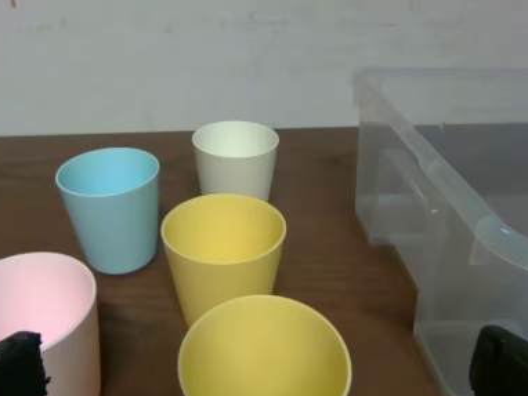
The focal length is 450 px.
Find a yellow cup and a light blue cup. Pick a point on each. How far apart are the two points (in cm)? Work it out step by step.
Yellow cup: at (223, 229), depth: about 31.8 cm
Light blue cup: at (105, 180), depth: about 36.3 cm
Gap across the image: about 10.4 cm
Depth gap = 36.3 - 31.8 = 4.5 cm
Distance = sqrt(gap across the image^2 + depth gap^2) = sqrt(10.4^2 + 4.5^2) = 11.3 cm
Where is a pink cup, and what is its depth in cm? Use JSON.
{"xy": [29, 291], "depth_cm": 25.8}
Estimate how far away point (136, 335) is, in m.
0.308
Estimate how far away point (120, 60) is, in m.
0.545
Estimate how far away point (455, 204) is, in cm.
21.4
